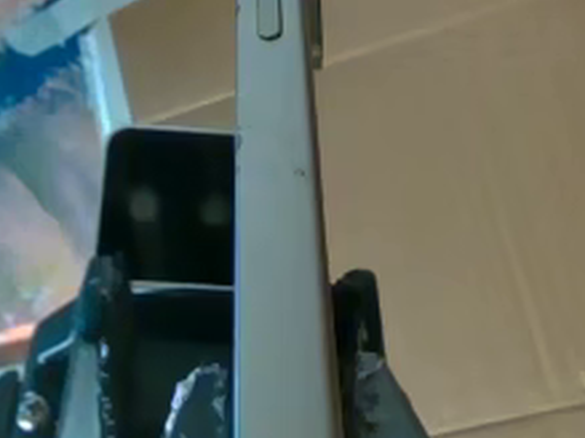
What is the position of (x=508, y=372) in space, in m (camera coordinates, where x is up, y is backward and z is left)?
(-0.140, -0.828, -0.199)

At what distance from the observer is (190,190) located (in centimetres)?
22.7

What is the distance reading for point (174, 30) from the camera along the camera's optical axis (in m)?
0.900

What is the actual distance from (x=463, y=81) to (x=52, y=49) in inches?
17.69

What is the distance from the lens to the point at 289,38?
3.85 inches

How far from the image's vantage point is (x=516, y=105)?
2.721 feet

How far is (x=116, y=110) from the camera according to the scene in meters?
0.915

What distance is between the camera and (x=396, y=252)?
2.808 feet

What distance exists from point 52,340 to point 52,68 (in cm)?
82.3

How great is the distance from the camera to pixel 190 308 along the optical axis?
0.212 meters

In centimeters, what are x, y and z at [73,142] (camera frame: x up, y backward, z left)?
(8.3, -93.0, 23.8)

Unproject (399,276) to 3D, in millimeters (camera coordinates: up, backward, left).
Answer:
(-53, -855, -103)

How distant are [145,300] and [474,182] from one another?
663mm

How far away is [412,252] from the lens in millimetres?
852

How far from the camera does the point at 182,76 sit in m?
0.895

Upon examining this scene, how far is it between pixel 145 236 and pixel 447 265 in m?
0.647

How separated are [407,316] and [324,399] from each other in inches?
31.10
